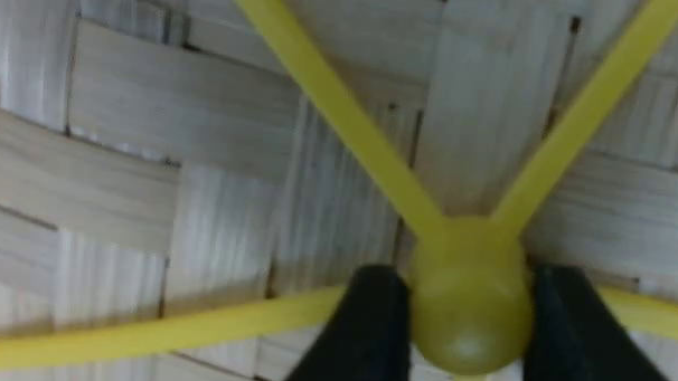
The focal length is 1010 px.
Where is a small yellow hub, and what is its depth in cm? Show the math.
Position in the image: (469, 263)
Endpoints: (472, 217), (472, 374)
Apparent size = 374 − 217 = 157 px
Physical size ≈ 1.7 cm
Distance = focal length × physical size ÷ apparent size = 1010 × 1.7 ÷ 157 = 10.9 cm
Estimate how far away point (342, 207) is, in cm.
11.9
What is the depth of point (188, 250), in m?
0.121
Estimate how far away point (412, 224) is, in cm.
11.5
